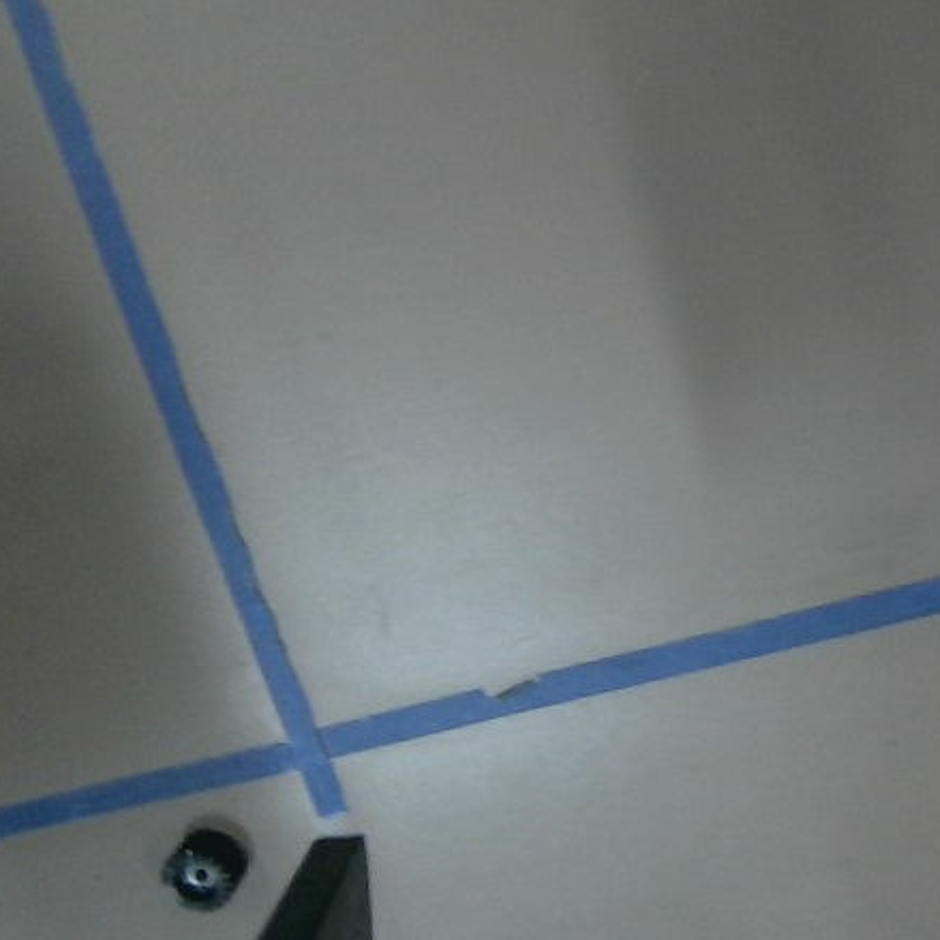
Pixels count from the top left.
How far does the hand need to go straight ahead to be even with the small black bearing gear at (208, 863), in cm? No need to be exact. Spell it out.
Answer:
thirteen centimetres
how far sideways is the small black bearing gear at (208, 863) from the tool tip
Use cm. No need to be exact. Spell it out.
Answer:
thirteen centimetres left
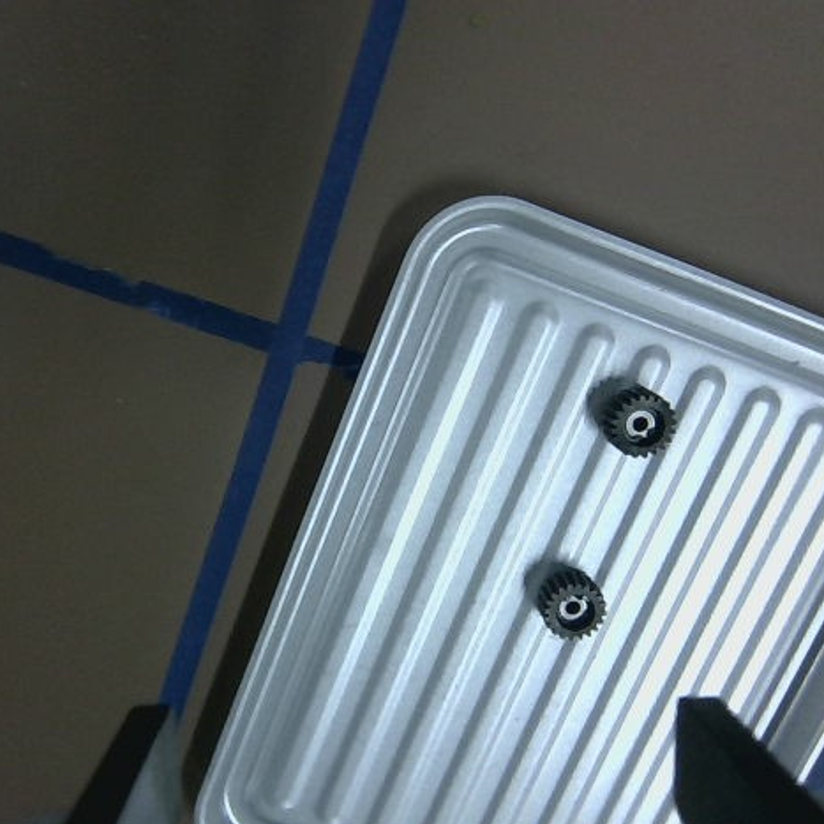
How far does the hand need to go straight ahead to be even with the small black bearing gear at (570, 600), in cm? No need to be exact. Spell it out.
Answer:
twelve centimetres
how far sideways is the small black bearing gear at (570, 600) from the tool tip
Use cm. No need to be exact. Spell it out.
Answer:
six centimetres right
